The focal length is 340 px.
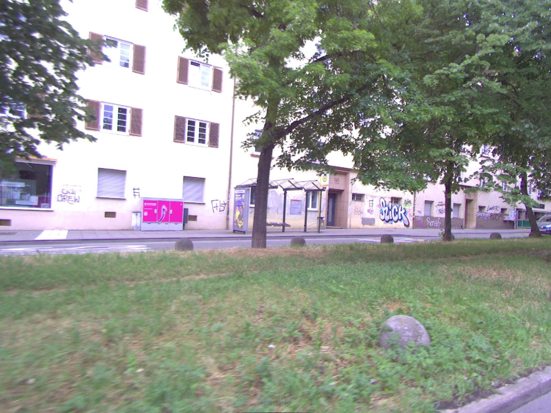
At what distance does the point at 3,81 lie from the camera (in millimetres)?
5086

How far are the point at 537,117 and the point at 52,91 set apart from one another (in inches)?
394

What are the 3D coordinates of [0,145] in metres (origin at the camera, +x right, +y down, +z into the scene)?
(-4.02, -0.86, 4.98)

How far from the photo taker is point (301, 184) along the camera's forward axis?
17806 mm

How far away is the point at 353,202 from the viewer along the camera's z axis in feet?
79.7

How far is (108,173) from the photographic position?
1647cm

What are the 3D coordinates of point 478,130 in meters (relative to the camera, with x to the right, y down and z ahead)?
(4.15, -1.48, 6.92)

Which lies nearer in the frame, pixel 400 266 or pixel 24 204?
pixel 400 266

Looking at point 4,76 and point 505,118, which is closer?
point 4,76

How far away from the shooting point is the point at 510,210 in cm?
3524

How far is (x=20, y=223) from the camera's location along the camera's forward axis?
14.5 m

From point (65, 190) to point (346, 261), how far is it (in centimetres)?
1423

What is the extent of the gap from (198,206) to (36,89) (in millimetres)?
13880

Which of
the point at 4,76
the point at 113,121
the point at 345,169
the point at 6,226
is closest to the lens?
the point at 4,76

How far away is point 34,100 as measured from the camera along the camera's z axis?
583cm

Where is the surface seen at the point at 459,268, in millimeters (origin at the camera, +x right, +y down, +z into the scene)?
(3678, 1193, 6760)

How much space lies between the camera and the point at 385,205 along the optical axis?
84.8ft

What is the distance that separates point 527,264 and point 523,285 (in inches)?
91.8

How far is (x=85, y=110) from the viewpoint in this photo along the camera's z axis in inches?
238

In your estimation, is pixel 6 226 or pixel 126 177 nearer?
pixel 6 226

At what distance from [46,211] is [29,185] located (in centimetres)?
153

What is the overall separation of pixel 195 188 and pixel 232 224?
126 inches

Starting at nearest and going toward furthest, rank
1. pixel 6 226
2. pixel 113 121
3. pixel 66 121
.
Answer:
pixel 66 121, pixel 6 226, pixel 113 121
